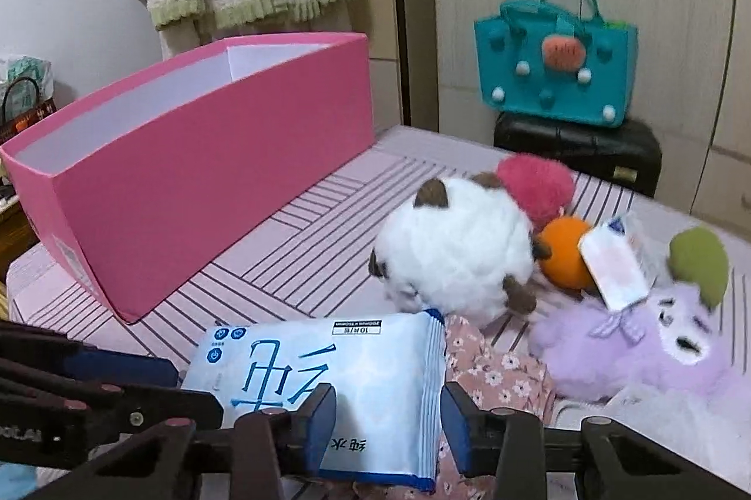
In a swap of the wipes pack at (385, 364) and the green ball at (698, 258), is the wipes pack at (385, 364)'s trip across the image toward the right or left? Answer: right
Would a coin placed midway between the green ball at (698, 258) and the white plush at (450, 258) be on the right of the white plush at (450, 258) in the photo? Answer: yes
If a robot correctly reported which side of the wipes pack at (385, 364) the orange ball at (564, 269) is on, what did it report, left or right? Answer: right
